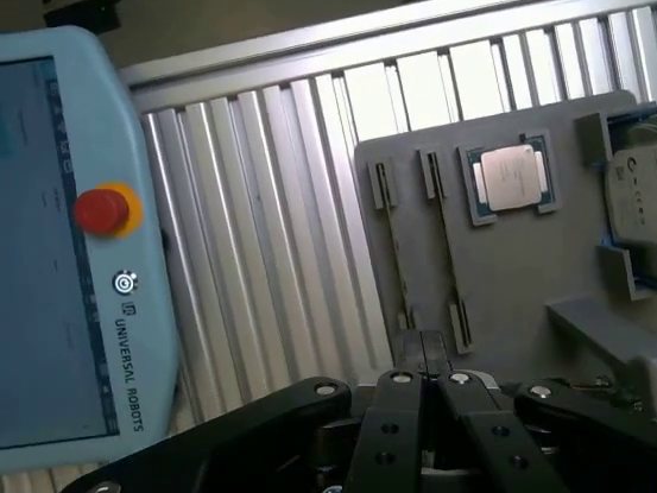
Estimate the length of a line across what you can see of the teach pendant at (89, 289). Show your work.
Physical size ~ 29.2 cm
Opposite edges: (89, 33), (89, 461)
Size in the image = 461 - 33 = 428 px
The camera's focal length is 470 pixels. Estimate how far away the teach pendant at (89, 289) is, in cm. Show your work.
Depth = focal length * physical size / size in the image = 470 * 29.2 / 428 = 32.1 cm
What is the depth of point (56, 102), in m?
0.31
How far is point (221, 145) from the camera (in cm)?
35.2
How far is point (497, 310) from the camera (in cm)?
34.4
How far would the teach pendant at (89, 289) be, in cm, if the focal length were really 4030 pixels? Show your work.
Depth = focal length * physical size / size in the image = 4030 * 29.2 / 428 = 274.9 cm
